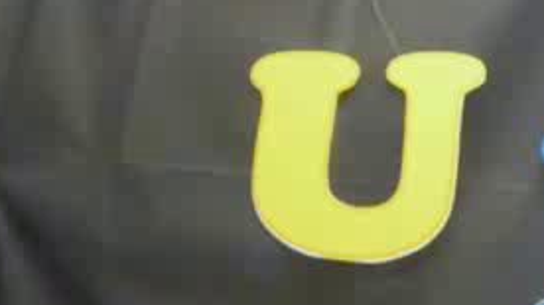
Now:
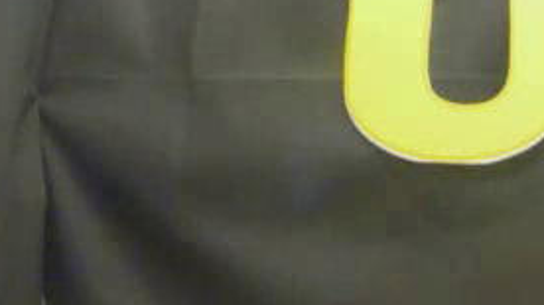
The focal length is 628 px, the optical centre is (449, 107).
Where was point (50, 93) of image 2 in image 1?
[0, 162]
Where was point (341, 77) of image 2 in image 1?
[251, 175]
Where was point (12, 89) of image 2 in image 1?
out of view
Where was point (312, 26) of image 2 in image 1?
[229, 123]
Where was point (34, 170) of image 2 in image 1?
out of view
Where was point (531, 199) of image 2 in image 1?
[421, 296]
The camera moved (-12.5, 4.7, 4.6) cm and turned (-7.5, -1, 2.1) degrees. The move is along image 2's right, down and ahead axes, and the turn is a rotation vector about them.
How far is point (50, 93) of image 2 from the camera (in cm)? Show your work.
Match in image 1: (0, 162)
Lens distortion: too large to triangulate
Depth ≈ 93.3 cm
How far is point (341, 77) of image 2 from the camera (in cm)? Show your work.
Match in image 1: (251, 175)
Lens distortion: too large to triangulate
Depth ≈ 85.6 cm
